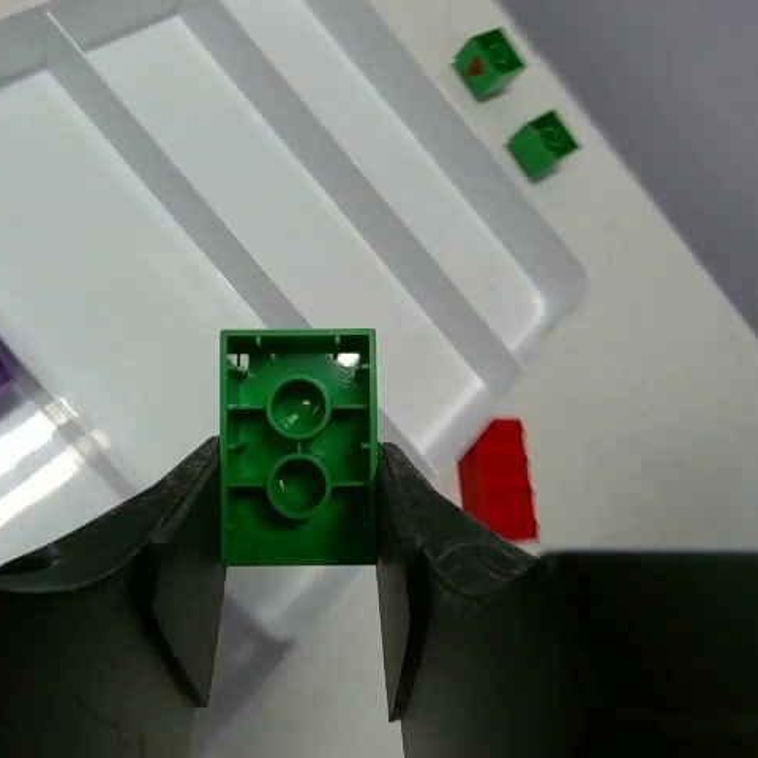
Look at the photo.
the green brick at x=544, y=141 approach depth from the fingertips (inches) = 11.4
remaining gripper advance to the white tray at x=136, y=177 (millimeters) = 177
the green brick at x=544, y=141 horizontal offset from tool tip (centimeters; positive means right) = +14.3
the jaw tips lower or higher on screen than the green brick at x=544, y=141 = lower
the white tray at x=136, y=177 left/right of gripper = left
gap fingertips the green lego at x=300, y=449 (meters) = 0.015
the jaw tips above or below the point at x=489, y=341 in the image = below
